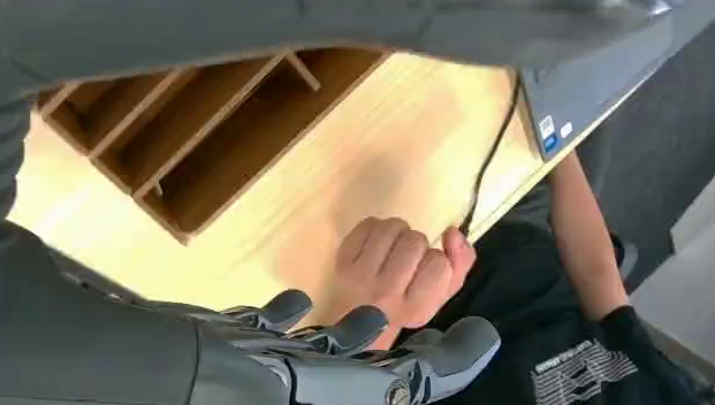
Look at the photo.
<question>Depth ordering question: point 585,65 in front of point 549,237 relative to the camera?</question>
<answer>Yep</answer>
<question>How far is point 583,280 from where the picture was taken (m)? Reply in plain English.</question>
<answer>About 0.849 metres.</answer>
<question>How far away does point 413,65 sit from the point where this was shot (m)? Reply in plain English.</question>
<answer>Looks like 0.438 metres.</answer>
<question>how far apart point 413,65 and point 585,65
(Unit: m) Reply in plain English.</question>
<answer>0.211 metres or so.</answer>
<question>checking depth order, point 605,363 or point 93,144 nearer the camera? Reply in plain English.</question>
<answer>Looks like point 93,144.</answer>
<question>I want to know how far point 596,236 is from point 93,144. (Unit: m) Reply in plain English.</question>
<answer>Around 0.825 metres.</answer>
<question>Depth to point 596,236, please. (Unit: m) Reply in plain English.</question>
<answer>Point 596,236 sits about 0.854 metres away.</answer>
